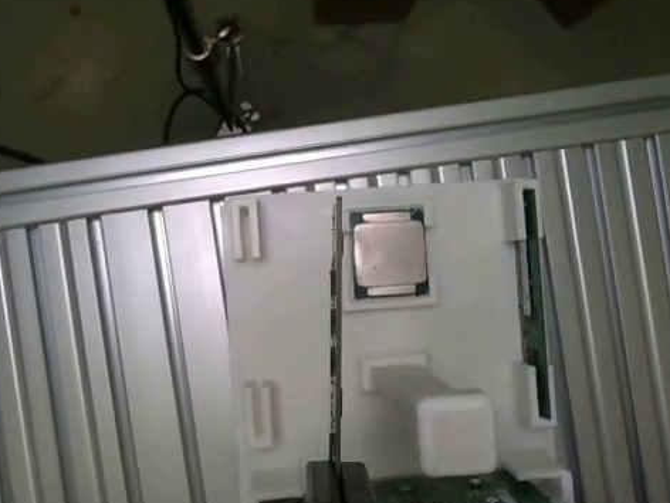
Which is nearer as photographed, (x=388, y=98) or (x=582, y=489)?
(x=582, y=489)

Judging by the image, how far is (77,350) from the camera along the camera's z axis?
1.110 feet

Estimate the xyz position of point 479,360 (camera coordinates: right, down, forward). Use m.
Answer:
(0.088, 0.067, 0.349)

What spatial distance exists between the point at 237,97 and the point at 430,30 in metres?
0.45

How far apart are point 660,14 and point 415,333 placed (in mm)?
1314

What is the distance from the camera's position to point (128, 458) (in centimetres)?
33.6

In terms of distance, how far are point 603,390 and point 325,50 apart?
1.05 metres

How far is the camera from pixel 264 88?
4.025 feet

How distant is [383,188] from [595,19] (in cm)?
119.6

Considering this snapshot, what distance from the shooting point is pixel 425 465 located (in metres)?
0.20

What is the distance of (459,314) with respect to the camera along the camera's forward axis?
1.148 ft

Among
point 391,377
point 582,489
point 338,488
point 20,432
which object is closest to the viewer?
point 338,488

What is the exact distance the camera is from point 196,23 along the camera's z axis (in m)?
0.48

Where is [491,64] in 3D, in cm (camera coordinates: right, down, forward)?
(34.4, -41.2, 126.9)

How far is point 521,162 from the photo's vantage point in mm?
371

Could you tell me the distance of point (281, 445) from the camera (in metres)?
0.34

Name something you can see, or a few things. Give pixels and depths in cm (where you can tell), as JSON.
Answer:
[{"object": "white tray", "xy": [286, 326], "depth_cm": 34.2}, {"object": "ram", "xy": [337, 336]}, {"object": "processor chip", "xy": [389, 256], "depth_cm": 33.5}]

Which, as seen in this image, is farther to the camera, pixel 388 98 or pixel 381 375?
pixel 388 98
